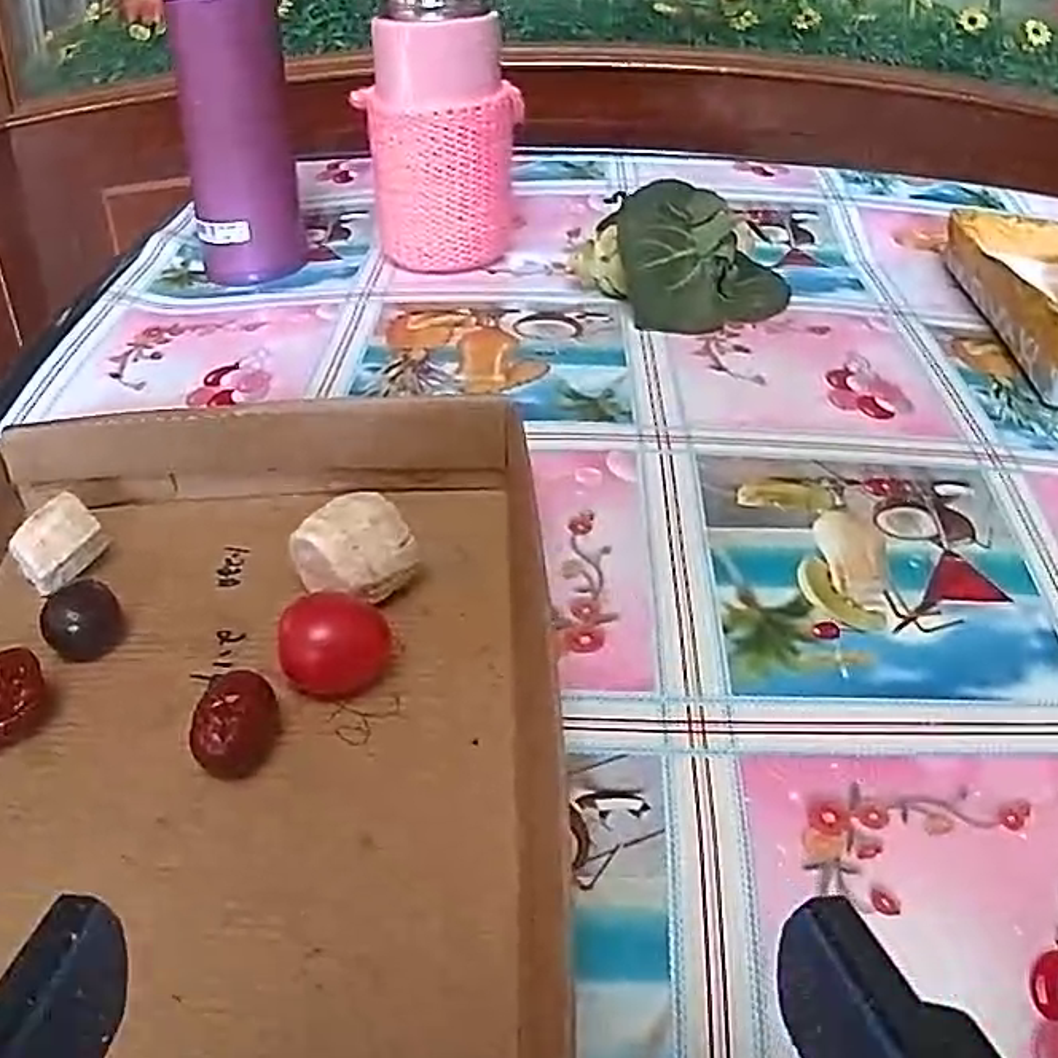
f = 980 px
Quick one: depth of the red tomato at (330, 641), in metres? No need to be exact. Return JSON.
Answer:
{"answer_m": 0.27}
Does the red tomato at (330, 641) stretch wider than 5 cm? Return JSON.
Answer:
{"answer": false}
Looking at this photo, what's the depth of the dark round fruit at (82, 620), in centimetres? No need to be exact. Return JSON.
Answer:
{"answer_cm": 29}
